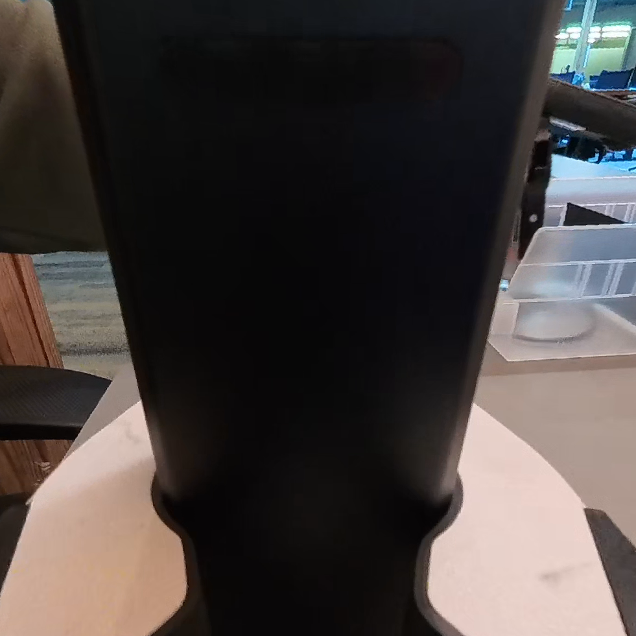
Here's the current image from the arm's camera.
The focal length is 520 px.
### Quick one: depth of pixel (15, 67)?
0.340 metres.

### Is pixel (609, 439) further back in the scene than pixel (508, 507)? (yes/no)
Yes.

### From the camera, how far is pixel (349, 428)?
0.073 metres.

